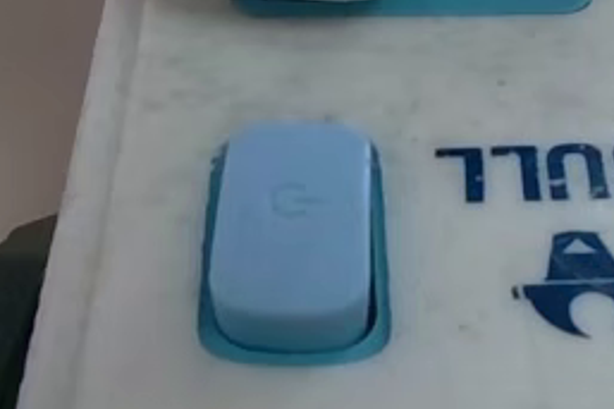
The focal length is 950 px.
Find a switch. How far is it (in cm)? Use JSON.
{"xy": [292, 261], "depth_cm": 6.7}
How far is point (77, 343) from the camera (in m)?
0.07
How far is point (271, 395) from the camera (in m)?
0.06
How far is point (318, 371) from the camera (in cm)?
6.6
